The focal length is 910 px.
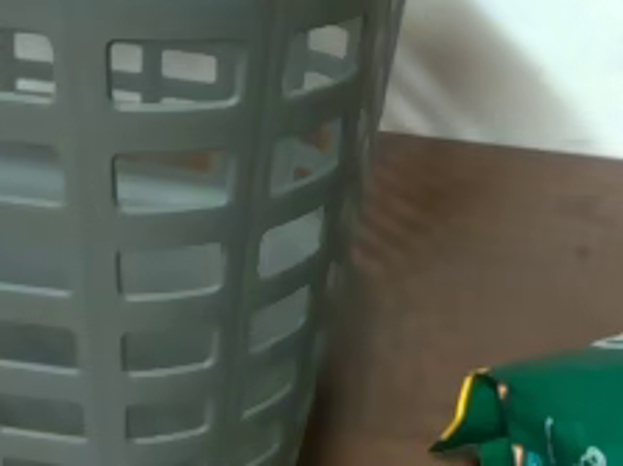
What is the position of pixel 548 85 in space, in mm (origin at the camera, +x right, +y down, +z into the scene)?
(157, -98, 593)

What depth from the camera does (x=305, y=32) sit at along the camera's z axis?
170mm

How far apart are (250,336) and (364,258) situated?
0.27 m

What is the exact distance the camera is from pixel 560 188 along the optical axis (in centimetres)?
56.1

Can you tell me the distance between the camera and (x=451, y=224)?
0.51m

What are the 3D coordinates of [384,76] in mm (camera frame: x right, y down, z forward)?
(16, -34, 200)

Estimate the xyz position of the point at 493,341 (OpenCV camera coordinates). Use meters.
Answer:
(0.085, 0.051, 0.418)

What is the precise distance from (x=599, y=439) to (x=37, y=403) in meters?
0.17

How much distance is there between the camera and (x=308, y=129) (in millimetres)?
183

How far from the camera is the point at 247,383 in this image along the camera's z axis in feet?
0.72

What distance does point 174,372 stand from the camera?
8.20 inches

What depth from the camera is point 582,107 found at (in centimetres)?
59.8

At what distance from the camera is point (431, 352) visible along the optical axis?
40.9 centimetres

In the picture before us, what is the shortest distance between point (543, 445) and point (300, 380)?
10.3cm

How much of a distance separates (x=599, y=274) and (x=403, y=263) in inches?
4.15

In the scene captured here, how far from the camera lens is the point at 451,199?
0.54 metres

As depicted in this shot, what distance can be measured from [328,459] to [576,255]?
0.22 meters
